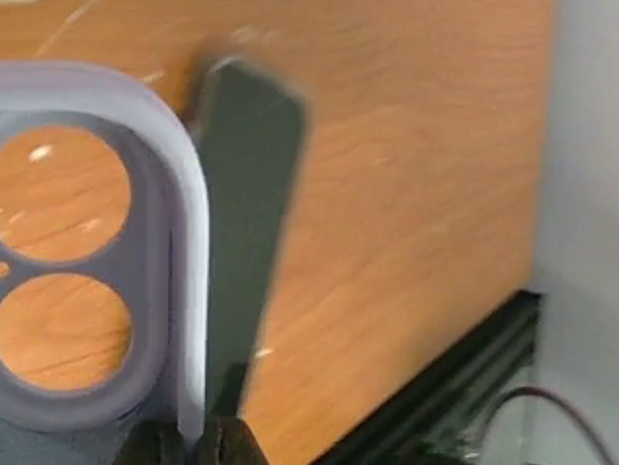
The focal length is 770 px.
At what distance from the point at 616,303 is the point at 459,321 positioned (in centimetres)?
22.3

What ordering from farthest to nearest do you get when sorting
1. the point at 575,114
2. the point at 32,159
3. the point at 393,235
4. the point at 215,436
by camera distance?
the point at 575,114 → the point at 393,235 → the point at 32,159 → the point at 215,436

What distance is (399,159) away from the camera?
449 mm

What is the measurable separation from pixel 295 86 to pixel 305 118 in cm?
2.0

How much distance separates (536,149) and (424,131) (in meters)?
0.252

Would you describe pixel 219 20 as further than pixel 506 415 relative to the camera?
No

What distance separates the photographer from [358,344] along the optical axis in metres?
0.442

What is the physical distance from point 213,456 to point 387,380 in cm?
41.7

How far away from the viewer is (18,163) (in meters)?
0.213

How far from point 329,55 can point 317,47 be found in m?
0.012

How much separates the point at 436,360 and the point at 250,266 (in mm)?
287

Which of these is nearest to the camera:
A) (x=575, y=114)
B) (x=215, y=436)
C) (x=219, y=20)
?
(x=215, y=436)

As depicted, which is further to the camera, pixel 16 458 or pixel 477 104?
pixel 477 104

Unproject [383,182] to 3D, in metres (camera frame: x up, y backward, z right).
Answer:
(0.028, -0.436, 0.039)

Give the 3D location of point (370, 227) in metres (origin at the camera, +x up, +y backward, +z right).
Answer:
(0.003, -0.430, 0.031)

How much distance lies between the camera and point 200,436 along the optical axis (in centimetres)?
8.6

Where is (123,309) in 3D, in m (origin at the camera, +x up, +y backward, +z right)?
(-0.027, -0.265, -0.065)

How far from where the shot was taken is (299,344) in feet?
1.254

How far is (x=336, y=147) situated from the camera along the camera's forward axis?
0.381m

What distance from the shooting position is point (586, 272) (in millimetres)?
747

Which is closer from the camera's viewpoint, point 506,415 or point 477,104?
point 477,104

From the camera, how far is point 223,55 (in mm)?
278

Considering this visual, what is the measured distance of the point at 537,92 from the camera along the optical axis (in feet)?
2.206
